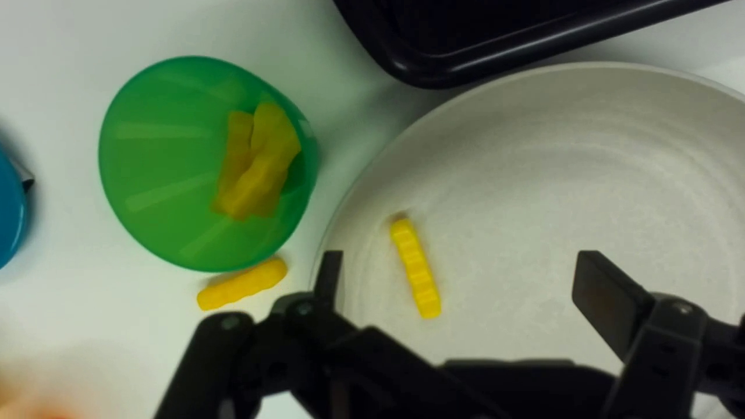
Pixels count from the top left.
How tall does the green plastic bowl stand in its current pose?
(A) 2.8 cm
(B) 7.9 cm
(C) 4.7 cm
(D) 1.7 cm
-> B
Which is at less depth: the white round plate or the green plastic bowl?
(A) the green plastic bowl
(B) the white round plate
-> A
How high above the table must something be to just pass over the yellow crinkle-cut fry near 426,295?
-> 1.5 cm.
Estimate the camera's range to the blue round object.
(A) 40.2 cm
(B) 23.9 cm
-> B
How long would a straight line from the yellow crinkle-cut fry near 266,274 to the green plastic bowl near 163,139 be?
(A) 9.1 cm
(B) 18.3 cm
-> A
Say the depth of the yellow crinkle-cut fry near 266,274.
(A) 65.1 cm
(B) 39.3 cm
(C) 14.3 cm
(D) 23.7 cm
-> D
